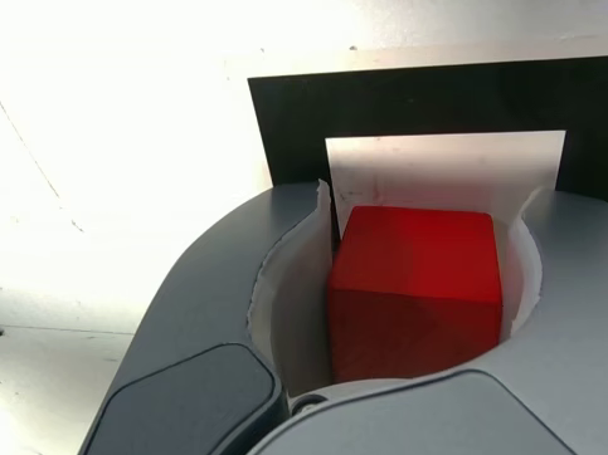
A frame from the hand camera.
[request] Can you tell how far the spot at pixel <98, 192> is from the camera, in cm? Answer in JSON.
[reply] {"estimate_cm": 16.6}
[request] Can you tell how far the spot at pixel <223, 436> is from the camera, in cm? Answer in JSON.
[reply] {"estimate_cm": 6.4}
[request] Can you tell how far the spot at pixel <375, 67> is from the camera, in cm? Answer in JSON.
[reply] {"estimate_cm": 11.9}
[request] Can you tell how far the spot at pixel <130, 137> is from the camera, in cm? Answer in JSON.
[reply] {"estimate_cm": 14.9}
